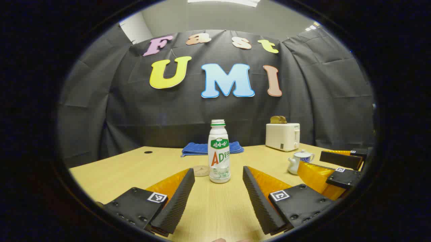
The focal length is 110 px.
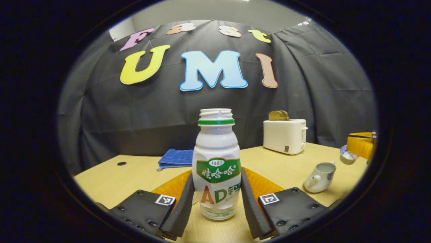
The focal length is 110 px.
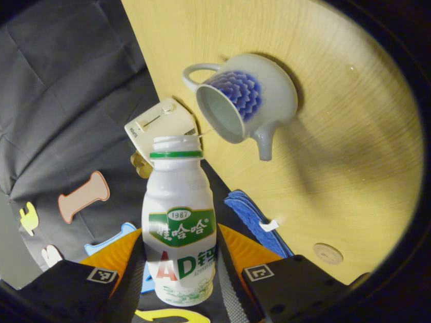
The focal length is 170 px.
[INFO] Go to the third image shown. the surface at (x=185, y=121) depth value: 335 mm
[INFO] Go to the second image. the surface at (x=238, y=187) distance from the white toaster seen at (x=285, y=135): 376 mm
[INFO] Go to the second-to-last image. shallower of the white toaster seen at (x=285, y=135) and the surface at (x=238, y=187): The surface at (x=238, y=187)
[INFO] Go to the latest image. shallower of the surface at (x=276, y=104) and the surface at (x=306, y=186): The surface at (x=276, y=104)
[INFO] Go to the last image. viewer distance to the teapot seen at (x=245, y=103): 94 mm
